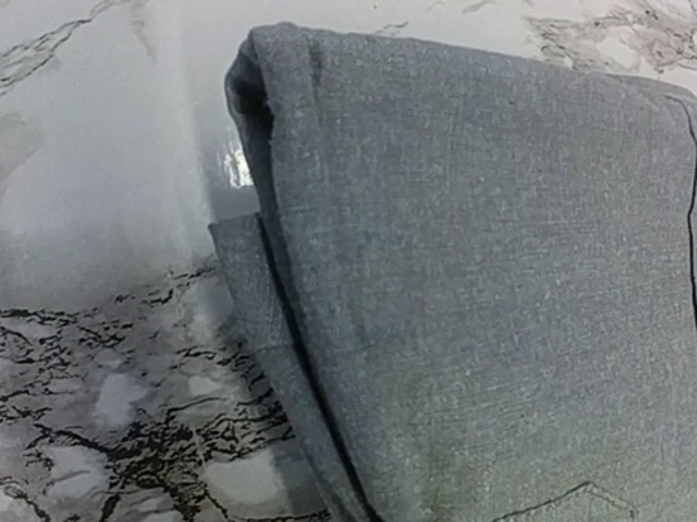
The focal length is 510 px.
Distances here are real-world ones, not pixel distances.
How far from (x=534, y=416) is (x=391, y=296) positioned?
0.044m

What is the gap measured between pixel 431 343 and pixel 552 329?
0.105 feet

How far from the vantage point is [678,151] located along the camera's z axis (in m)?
0.132

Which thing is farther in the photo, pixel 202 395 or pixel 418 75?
pixel 202 395

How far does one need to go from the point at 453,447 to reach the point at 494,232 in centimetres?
4.7

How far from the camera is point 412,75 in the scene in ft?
0.329

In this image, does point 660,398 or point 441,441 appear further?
point 660,398

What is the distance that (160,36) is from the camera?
12.9 cm

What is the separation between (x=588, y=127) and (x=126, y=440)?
145 mm

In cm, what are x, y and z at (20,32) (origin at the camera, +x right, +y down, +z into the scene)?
(-9.6, -6.8, 11.7)

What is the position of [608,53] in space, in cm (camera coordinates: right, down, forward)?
(10.2, -8.7, 17.5)

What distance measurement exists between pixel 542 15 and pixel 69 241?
17.4 centimetres

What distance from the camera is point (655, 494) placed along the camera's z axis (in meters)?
0.117

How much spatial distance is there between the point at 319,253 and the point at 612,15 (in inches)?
6.97

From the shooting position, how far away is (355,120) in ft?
0.321

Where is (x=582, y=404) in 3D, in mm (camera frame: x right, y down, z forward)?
(57, 34, 110)

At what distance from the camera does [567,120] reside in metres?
0.114

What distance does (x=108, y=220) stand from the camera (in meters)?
0.122

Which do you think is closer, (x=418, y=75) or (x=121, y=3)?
(x=418, y=75)

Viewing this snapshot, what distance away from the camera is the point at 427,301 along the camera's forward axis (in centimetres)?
10.1

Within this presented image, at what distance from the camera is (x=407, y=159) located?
10.1 cm
